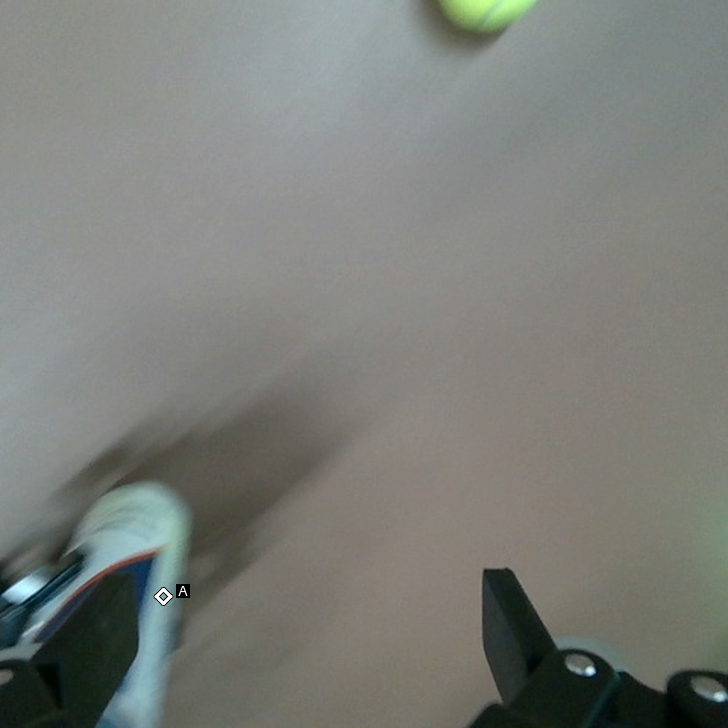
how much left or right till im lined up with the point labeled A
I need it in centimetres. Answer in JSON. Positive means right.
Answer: {"right_cm": -9.8}
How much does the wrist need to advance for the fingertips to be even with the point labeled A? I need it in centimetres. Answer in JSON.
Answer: {"result_cm": 17.5}
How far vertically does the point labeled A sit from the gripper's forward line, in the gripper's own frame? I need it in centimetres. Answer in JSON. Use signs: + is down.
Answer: {"down_cm": 9.8}
